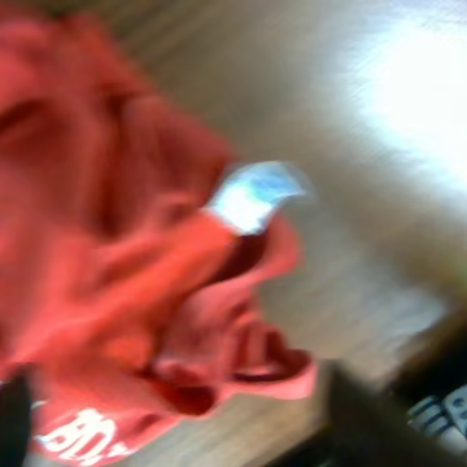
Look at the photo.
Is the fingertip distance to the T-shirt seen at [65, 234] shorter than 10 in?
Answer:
Yes.
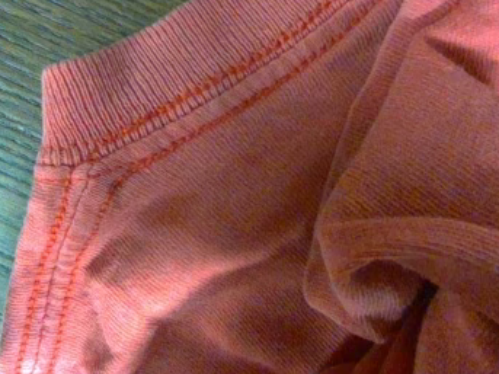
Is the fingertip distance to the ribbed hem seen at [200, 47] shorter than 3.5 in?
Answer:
Yes.
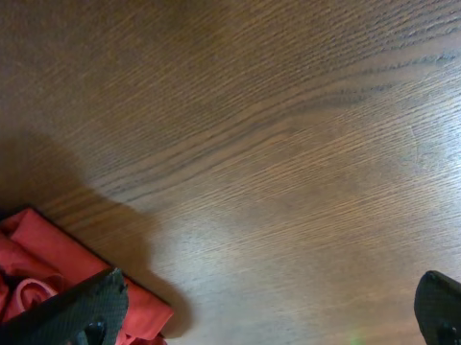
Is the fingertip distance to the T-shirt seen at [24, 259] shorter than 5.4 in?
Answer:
No.
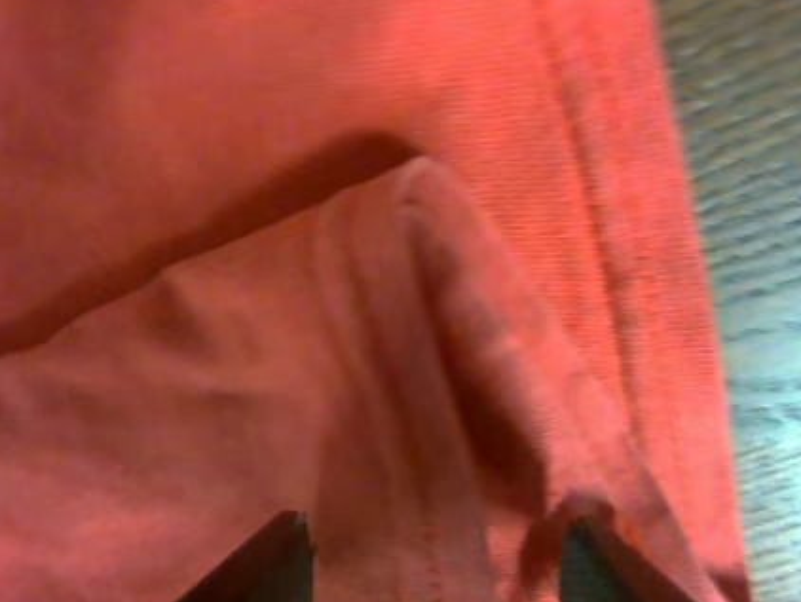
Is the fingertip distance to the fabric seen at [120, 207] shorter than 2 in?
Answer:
No.
